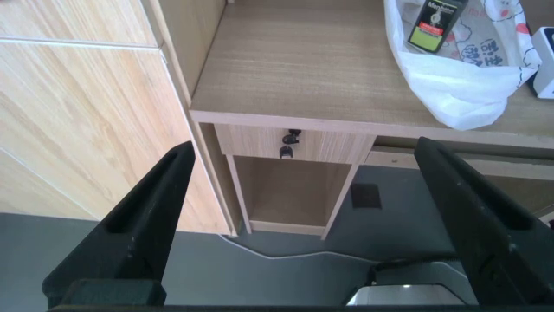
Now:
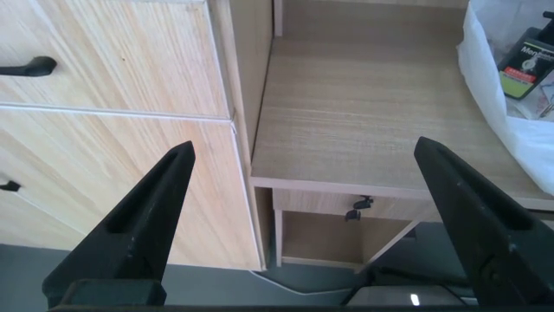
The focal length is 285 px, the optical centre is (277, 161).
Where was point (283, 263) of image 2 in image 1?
[253, 230]
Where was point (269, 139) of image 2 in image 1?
[209, 83]
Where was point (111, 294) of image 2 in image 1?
on the gripper
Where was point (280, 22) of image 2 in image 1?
out of view
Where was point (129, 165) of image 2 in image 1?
[85, 101]
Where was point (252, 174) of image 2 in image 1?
[190, 108]
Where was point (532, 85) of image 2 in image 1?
[442, 38]
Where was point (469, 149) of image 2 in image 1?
[383, 90]
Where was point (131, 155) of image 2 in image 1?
[85, 90]
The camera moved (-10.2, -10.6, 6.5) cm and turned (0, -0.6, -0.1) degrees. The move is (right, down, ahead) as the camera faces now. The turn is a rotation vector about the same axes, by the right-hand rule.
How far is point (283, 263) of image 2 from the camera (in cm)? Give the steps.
Match in image 1: (253, 230)
Lens distortion: small
Corrected for the turn = (253, 230) rotated by (0, 0.6, 0.1) degrees = (256, 230)
Disparity in y = 230 − 263 = -33 px
Pixels from centre = 230 − 161 = 69 px
Depth = (focal length × move down − pixels from centre × move ahead) ÷ disparity = (285 × (-10.6) − 69 × 6.5) ÷ (-33) = (-3021 − 448.5) ÷ (-33) = -3469.5 ÷ (-33) = 105.1 cm
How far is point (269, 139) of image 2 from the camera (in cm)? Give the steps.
Match in image 1: (209, 83)
Lens distortion: small
Corrected for the turn = (209, 83) rotated by (0, 0.6, 0.1) degrees = (212, 83)
Disparity in x = 212 − 269 = -57 px
Pixels from centre = 212 − 277 = -65 px
Depth = (focal length × move right − pixels from centre × move ahead) ÷ disparity = (285 × (-10.2) − (-65) × 6.5) ÷ (-57) = (-2907 − (-422.5)) ÷ (-57) = -2484.5 ÷ (-57) = 43.6 cm
